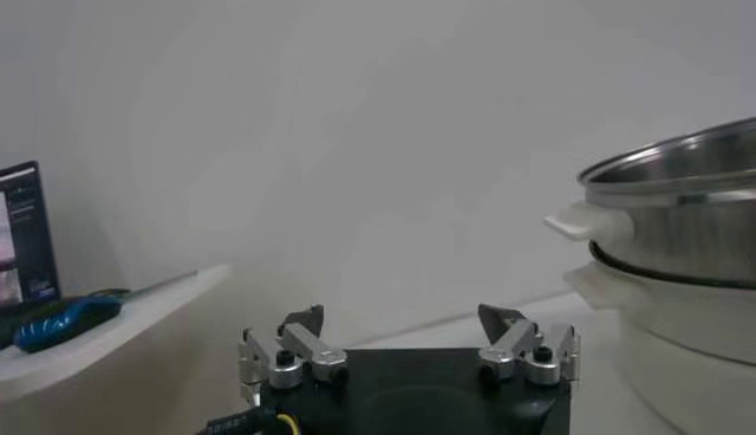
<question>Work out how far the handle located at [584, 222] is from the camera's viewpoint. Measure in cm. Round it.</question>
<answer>31 cm</answer>
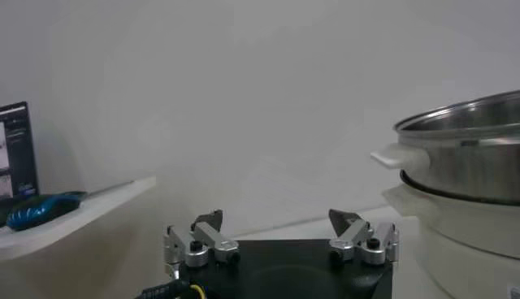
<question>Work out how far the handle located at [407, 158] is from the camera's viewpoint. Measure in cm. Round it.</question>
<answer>30 cm</answer>
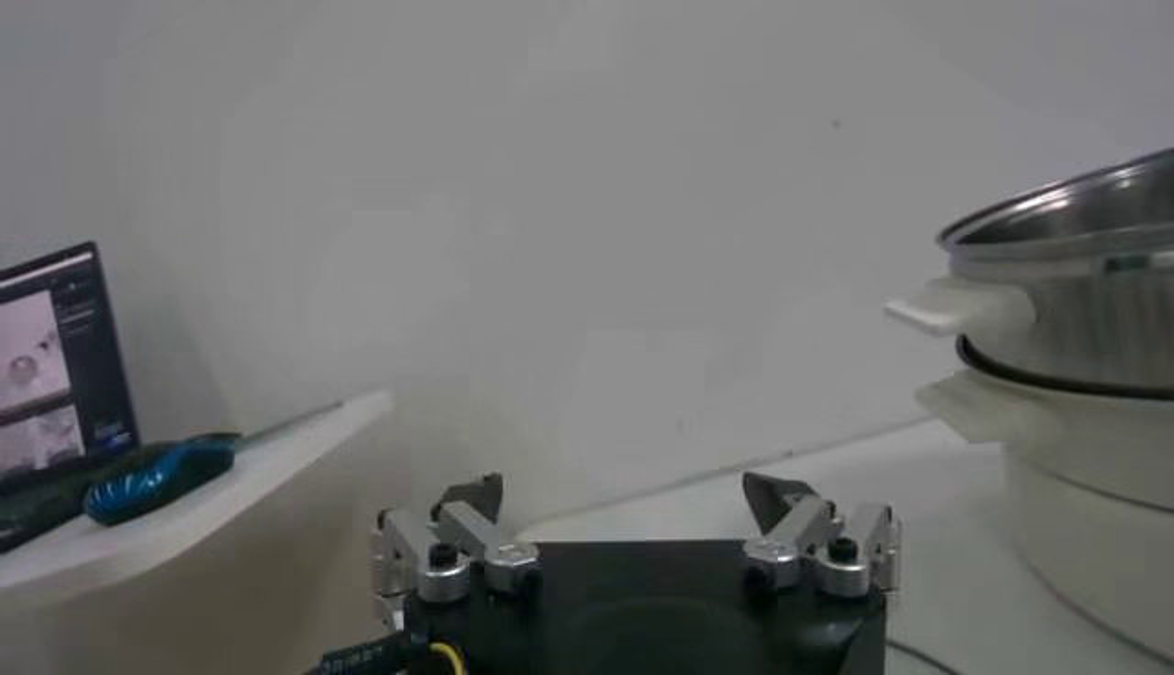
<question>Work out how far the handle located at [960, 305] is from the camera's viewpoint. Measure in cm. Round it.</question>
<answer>30 cm</answer>
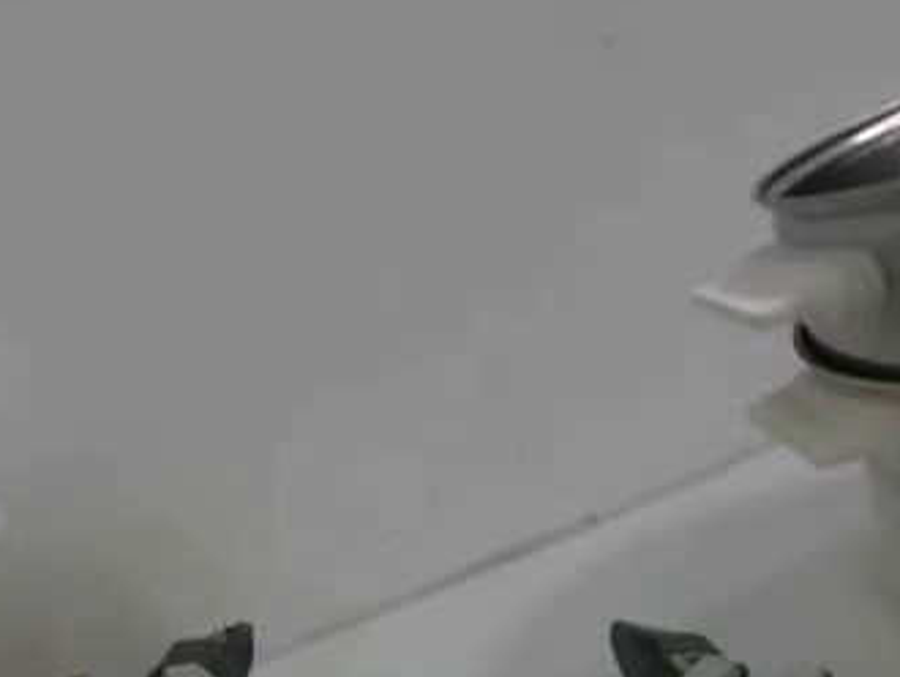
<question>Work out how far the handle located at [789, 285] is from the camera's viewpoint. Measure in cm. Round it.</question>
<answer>33 cm</answer>
